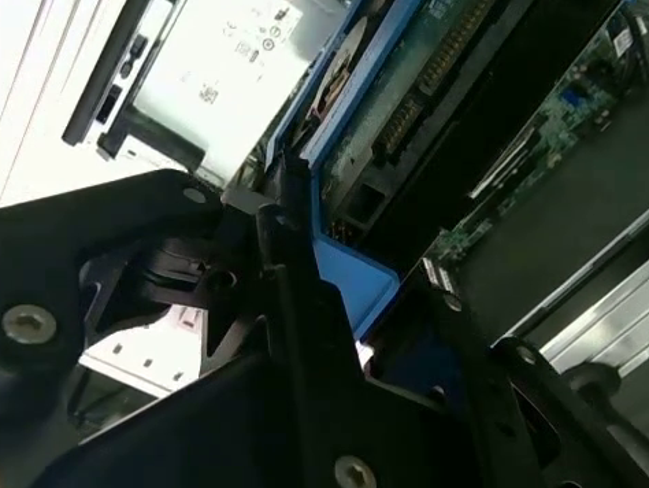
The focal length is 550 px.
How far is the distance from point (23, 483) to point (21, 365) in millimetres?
13

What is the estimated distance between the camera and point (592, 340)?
64.1 centimetres

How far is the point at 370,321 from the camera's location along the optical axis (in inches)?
5.00

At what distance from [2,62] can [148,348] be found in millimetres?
345

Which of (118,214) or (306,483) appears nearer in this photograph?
(306,483)

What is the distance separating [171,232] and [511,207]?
18.56 inches

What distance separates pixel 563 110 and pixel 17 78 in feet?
1.583

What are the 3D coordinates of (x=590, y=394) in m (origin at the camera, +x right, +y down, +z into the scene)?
(0.319, 0.180, 0.658)

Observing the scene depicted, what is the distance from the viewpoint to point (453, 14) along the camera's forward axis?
0.367ft

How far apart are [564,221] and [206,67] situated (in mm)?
300

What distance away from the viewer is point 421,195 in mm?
120

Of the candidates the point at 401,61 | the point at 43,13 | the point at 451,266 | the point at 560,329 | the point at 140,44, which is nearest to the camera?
the point at 401,61

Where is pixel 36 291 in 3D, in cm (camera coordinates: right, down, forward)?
(-3.8, 0.6, 7.1)

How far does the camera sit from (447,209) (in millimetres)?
121

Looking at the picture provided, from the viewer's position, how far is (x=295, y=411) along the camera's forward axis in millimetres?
69

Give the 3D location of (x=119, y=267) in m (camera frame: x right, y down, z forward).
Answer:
(-0.036, 0.004, 0.094)

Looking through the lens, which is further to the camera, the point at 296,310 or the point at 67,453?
the point at 296,310

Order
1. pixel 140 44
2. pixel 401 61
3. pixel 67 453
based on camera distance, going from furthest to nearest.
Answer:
pixel 140 44 > pixel 401 61 > pixel 67 453

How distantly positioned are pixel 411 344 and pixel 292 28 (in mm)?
235

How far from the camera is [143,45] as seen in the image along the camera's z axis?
0.298 metres

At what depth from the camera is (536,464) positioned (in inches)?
3.24

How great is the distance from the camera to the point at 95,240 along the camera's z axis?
0.084 m

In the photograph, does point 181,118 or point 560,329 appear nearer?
point 181,118
